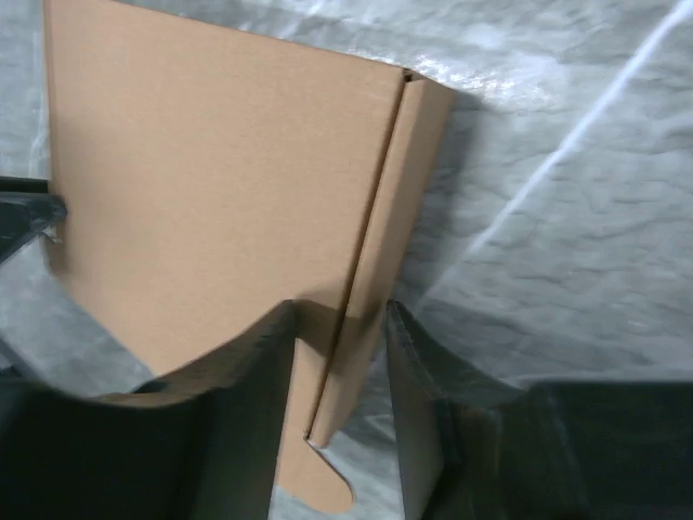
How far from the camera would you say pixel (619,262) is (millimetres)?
It's about 120 millimetres away.
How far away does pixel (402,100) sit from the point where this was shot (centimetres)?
Around 11.3 centimetres.
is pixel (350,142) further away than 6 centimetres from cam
yes
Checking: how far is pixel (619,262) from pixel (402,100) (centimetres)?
Roughly 7.6 centimetres.
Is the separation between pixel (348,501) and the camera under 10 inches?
yes
